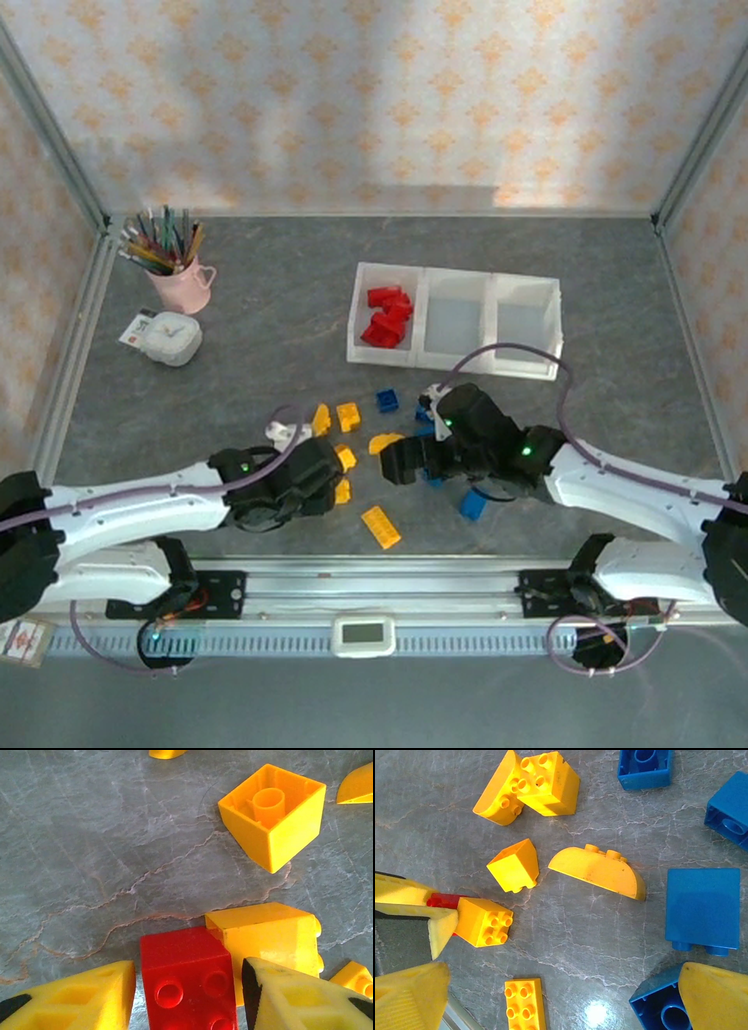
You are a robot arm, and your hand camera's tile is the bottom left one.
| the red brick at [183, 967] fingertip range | 1.3 cm. |
